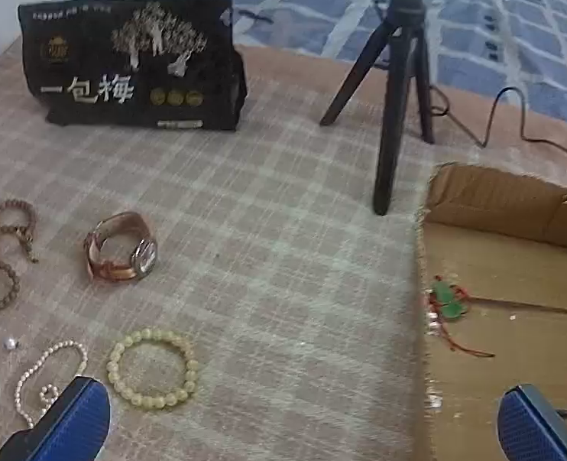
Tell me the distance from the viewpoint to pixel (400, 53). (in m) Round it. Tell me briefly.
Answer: In this image, the depth of pixel (400, 53) is roughly 0.36 m.
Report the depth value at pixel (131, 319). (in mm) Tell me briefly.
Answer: The estimated depth of pixel (131, 319) from the camera is 318 mm.
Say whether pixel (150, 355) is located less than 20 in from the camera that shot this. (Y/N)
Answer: Y
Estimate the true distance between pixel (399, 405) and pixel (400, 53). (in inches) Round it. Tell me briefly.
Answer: Measured point to point, pixel (399, 405) and pixel (400, 53) are 11 in apart.
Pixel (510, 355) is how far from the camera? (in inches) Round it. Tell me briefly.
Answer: Along the camera's viewing axis, pixel (510, 355) is 12 in out.
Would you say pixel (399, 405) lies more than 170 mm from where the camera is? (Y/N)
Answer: Y
